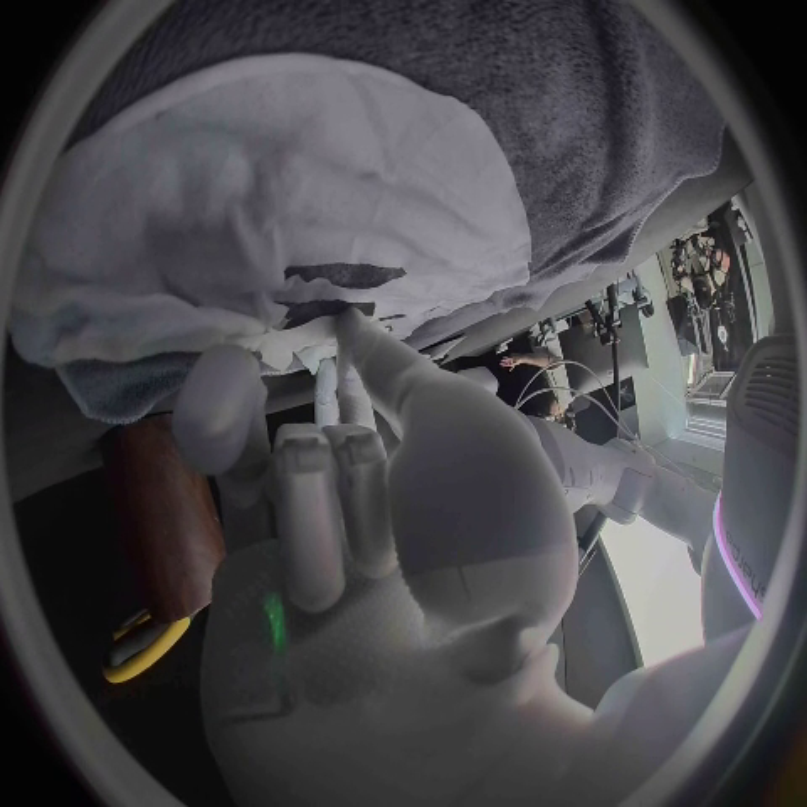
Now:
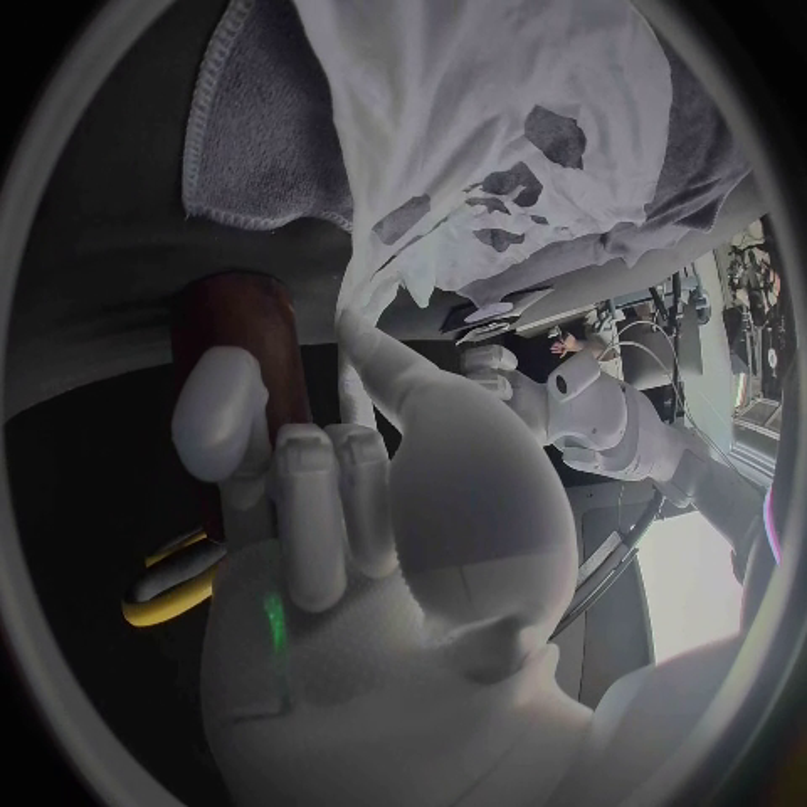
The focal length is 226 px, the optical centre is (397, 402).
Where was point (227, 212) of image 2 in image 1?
[113, 416]
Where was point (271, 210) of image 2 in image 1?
[140, 409]
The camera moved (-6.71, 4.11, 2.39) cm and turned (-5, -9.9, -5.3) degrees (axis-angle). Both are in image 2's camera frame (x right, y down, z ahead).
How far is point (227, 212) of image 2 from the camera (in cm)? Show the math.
Match in image 1: (113, 416)
Lens distortion: too large to triangulate
Depth by eye ≈ 5.6 cm
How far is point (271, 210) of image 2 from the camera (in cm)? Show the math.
Match in image 1: (140, 409)
Lens distortion: too large to triangulate
Depth by eye ≈ 6.4 cm
